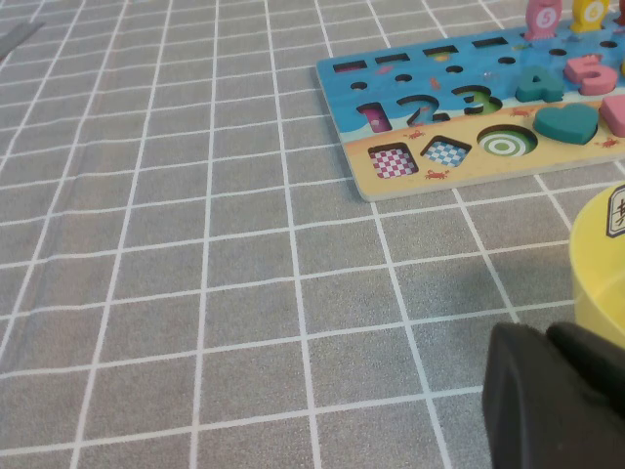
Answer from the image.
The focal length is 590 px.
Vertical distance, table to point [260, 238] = 0.0 cm
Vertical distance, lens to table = 21.3 cm
